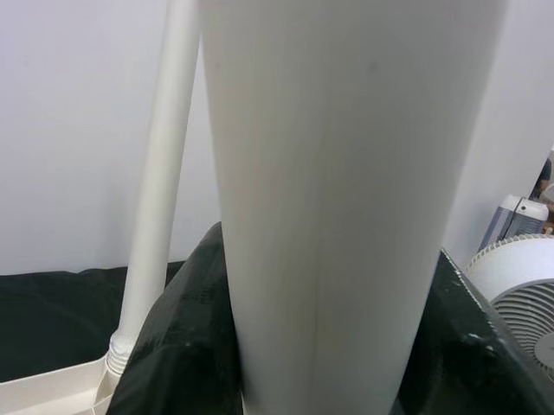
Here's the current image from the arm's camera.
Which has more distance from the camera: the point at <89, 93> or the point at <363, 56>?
point at <89, 93>

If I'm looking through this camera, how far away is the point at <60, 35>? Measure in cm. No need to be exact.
39

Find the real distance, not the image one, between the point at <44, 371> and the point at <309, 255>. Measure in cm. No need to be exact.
41

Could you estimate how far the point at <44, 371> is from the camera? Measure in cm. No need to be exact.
35

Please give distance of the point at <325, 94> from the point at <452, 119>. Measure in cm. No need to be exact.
2

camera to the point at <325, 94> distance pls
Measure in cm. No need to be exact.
5

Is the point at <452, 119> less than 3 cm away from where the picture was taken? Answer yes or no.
no

